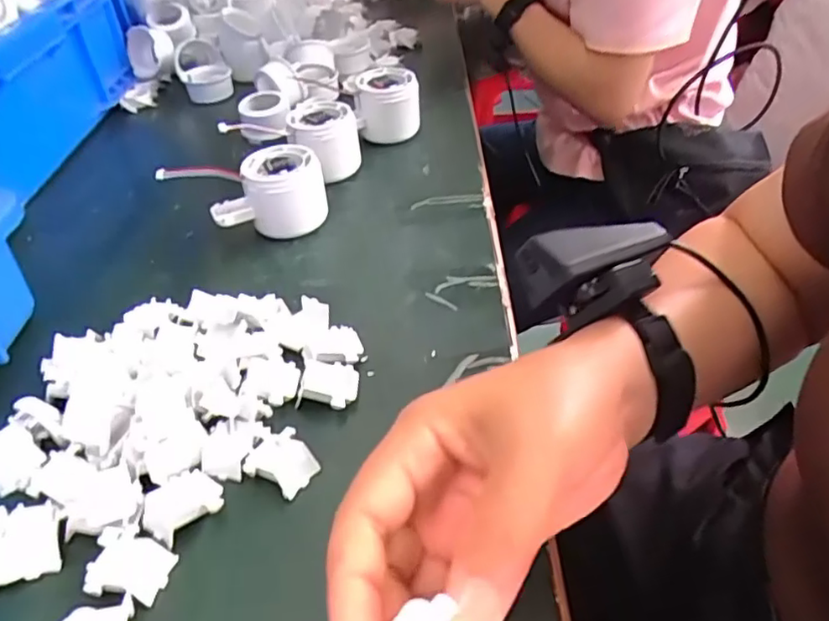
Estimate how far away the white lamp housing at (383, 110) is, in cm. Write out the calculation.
Edge pixels: (388, 66), (388, 145)
Physical span ≈ 7.4 cm
Span in the image = 145 - 66 = 79 px
Focal length ≈ 610 px
Depth = focal length · physical span / span in the image = 610 · 7.4 / 79 = 57.1 cm
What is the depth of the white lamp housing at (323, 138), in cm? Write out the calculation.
Edge pixels: (326, 100), (326, 184)
Physical span ≈ 7.1 cm
Span in the image = 184 - 100 = 84 px
Depth = focal length · physical span / span in the image = 610 · 7.1 / 84 = 51.6 cm
